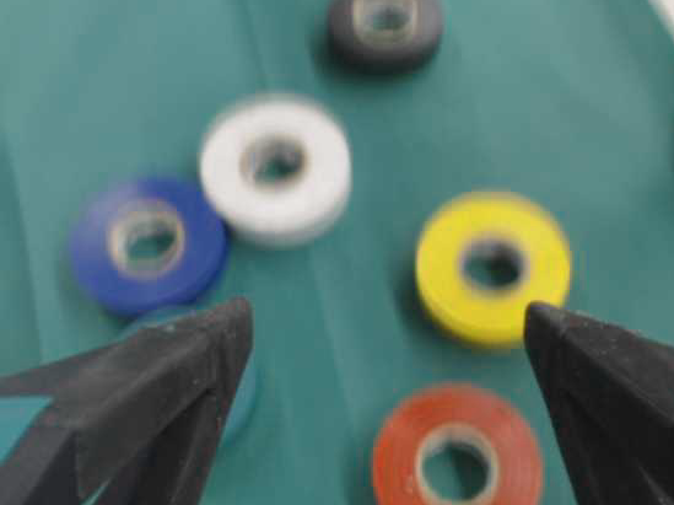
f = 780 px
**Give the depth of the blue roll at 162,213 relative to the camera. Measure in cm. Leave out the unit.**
39.2

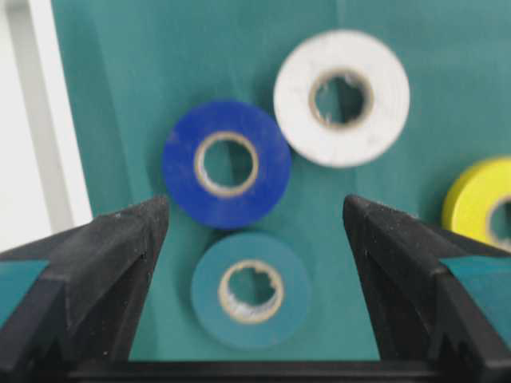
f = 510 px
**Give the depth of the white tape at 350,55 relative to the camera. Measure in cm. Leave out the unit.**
28.5

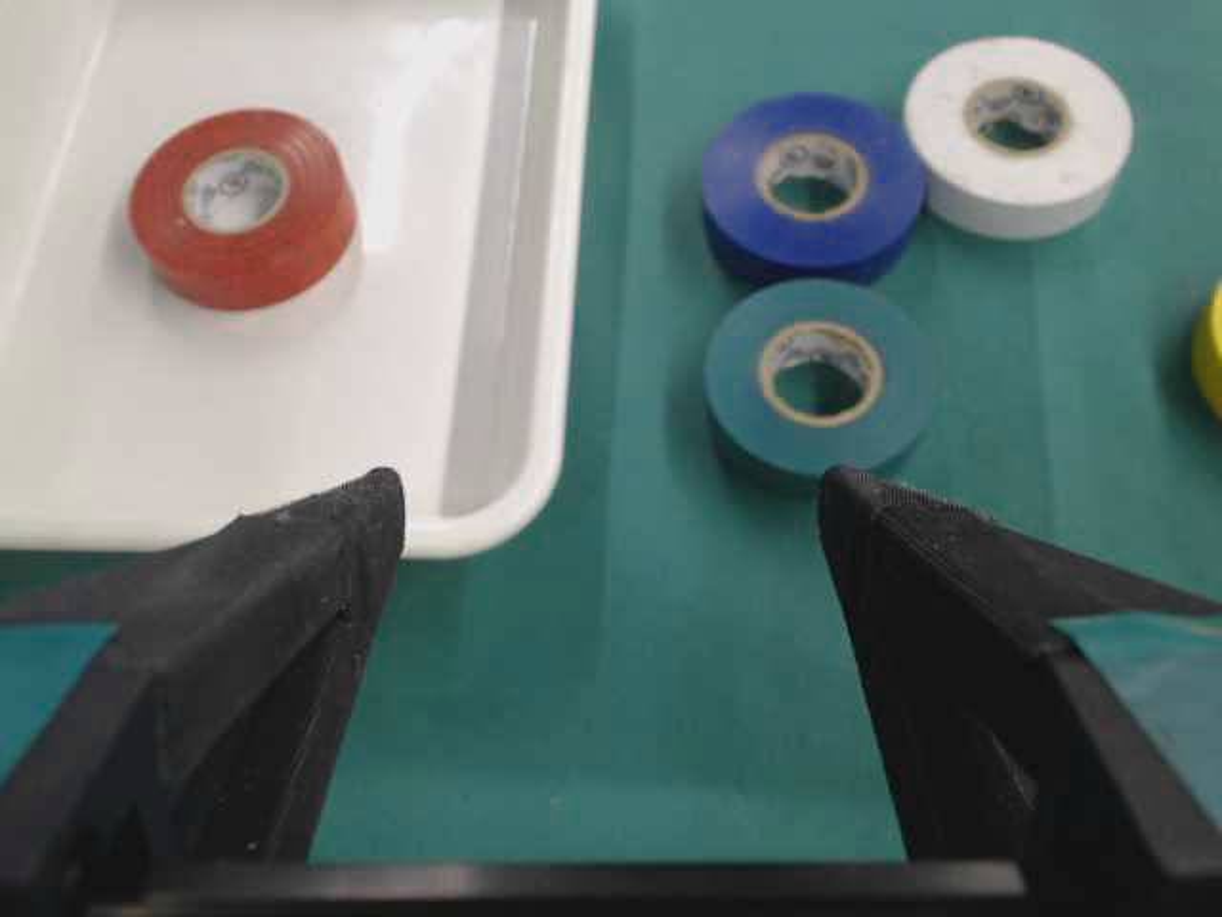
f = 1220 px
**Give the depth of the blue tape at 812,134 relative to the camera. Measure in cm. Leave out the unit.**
41.7

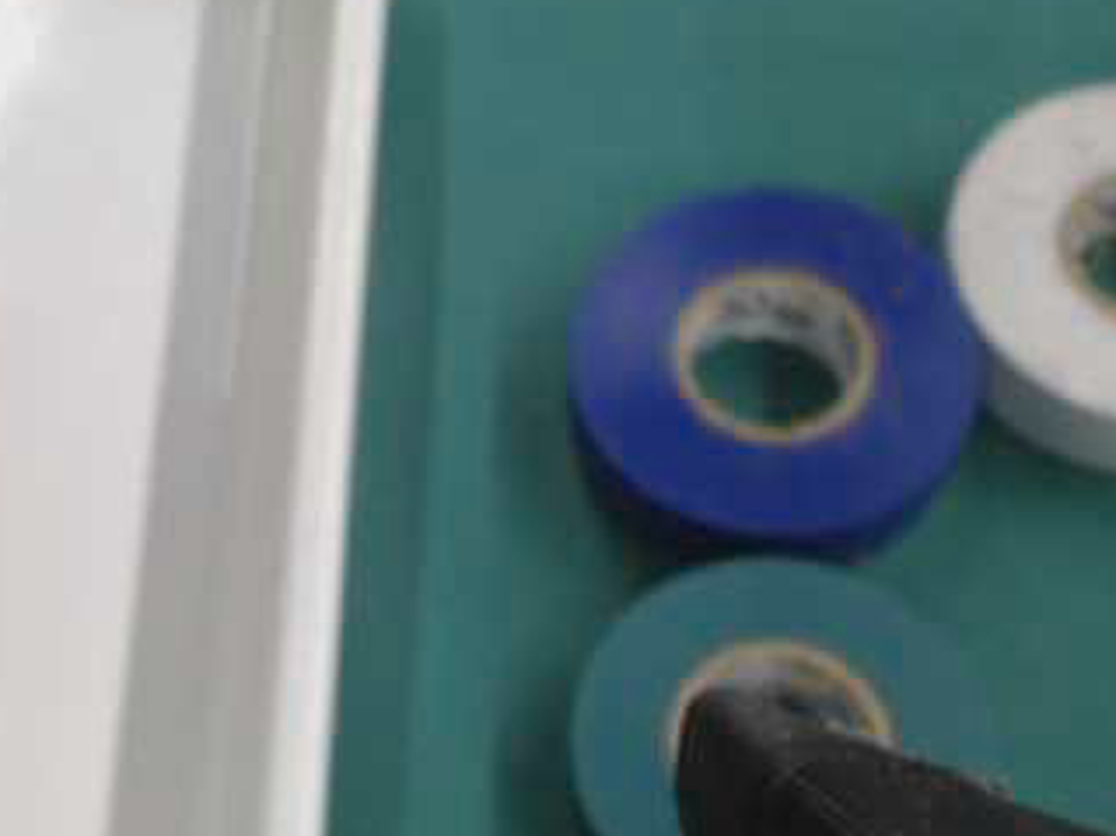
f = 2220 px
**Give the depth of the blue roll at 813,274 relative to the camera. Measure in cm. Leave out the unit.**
42.2

